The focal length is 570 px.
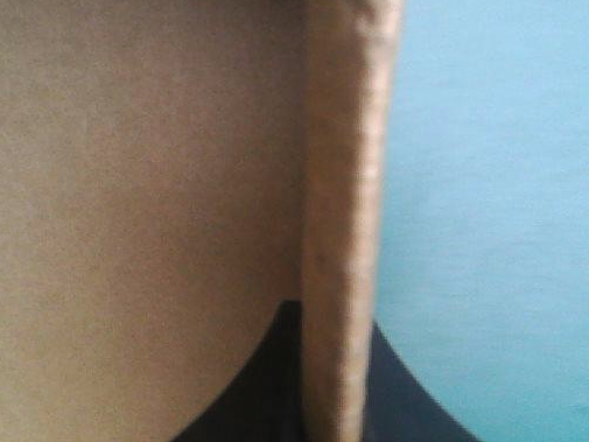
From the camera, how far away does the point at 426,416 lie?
7.9cm

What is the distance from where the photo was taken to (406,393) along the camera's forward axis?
0.279 feet

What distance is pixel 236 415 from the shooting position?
7.8 cm

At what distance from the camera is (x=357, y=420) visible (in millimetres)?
78

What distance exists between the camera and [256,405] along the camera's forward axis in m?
0.08
